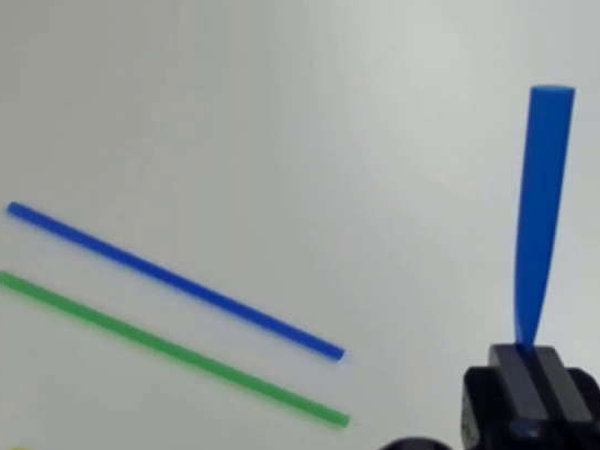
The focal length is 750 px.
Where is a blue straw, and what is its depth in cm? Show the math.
Pixel: (24, 213)
Endpoints: (8, 206), (342, 356)
Apparent span = sqrt((342 - 8)^2 + (356 - 206)^2) = 366 px
Actual span ≈ 25.0 cm
Distance = focal length * actual span / apparent span = 750 * 25.0 / 366 = 51.2 cm
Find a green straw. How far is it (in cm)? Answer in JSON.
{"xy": [6, 279], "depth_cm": 48.9}
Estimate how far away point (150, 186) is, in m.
0.545
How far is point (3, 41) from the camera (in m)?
0.572
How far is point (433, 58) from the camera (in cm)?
67.0
